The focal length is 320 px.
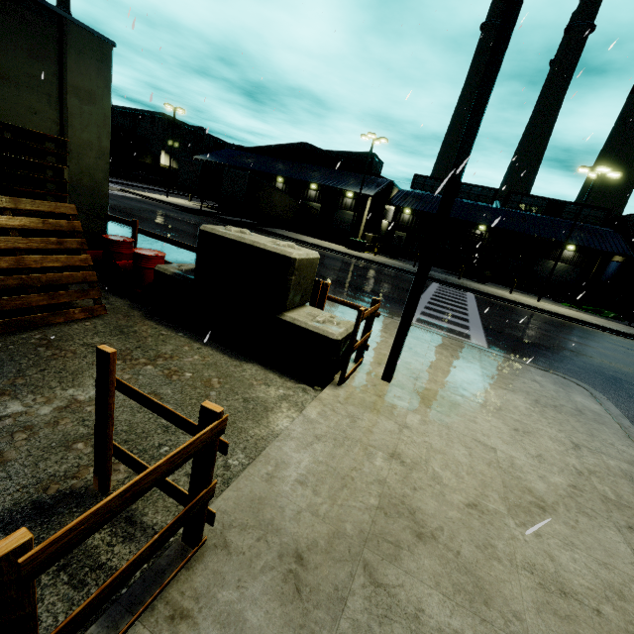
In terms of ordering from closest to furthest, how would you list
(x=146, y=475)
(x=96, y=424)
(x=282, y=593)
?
(x=146, y=475) < (x=282, y=593) < (x=96, y=424)

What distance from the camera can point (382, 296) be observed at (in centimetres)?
1401

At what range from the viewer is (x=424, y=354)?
742 centimetres

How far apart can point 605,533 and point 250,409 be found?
4221 millimetres

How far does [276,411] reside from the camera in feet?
14.1

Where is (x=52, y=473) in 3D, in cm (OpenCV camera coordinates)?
(-230, 136, 276)

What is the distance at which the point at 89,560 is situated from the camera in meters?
2.22

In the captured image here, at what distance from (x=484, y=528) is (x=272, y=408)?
269 centimetres

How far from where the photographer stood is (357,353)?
5.98 metres

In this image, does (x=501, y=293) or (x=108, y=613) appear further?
(x=501, y=293)

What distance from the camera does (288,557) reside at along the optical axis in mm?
2414

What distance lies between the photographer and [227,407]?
13.6 feet

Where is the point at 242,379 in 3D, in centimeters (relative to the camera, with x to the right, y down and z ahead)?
(-114, 96, 484)

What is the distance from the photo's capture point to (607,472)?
454cm

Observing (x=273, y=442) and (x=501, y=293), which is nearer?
(x=273, y=442)

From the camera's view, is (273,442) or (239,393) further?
(239,393)

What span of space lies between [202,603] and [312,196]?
4248 centimetres

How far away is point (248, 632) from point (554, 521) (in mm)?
3314

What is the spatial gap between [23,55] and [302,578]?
9.47 meters

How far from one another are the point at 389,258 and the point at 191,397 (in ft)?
104

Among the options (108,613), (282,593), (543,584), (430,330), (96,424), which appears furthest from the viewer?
(430,330)

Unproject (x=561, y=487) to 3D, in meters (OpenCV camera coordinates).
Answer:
(3.05, 2.14, 3.96)

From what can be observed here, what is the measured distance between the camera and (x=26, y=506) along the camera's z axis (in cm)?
245
